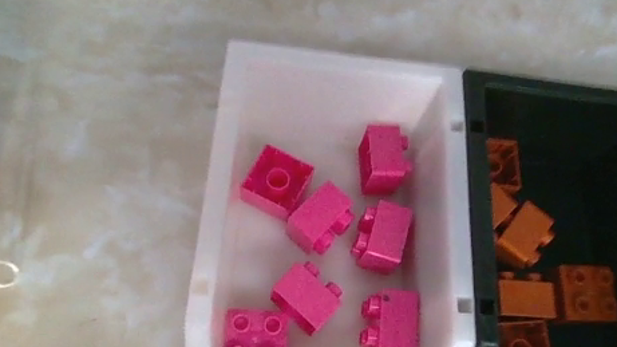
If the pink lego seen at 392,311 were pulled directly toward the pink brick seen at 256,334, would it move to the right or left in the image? left
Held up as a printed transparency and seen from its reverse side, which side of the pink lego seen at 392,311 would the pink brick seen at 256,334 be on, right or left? right
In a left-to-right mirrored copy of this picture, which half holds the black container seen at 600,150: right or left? left
